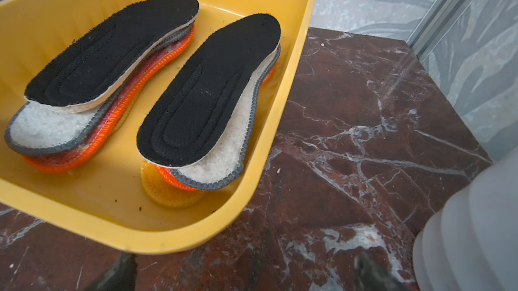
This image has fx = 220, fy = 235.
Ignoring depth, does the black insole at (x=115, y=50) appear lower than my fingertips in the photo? no
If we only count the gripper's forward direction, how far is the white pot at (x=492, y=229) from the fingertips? approximately 1.6 centimetres
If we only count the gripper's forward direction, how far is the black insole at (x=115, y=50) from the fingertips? approximately 16.5 centimetres
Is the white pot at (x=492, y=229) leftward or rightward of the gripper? right
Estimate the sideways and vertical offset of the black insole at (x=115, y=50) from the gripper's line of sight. left: 12.8 centimetres, up: 6.6 centimetres
